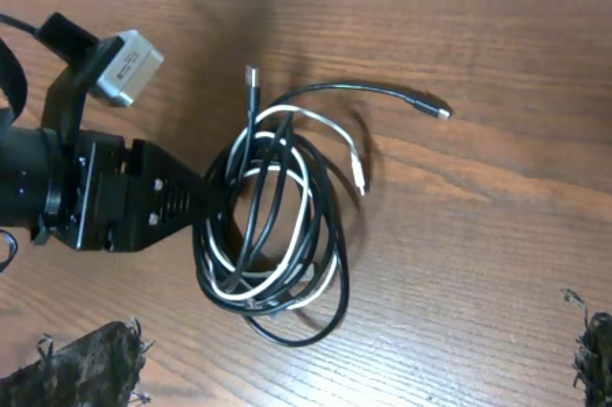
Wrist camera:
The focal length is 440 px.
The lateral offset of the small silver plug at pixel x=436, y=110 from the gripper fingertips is 5.8 centimeters to the right.
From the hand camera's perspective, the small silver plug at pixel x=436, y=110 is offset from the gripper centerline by 0.4 centimeters up.
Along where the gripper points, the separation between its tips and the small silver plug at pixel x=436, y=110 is 22.8 centimeters.
